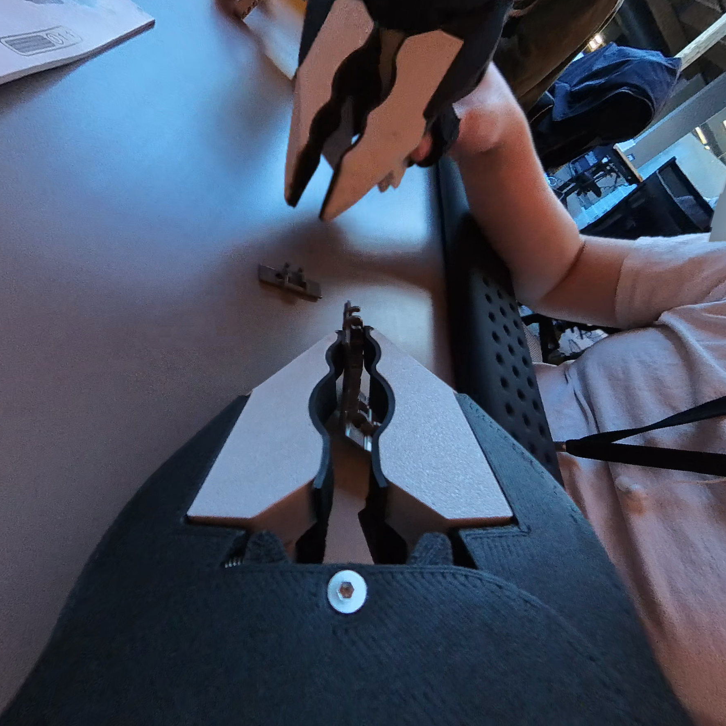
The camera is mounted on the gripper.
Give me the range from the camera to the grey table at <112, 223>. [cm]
Looks like 14.2 centimetres.
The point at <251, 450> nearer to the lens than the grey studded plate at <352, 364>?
yep
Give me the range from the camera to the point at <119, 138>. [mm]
About 161 millimetres from the camera.
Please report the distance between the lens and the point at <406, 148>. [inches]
Somewhere near 6.1 inches.
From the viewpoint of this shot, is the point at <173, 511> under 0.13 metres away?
yep
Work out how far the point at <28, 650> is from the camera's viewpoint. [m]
Maybe 0.083 metres.
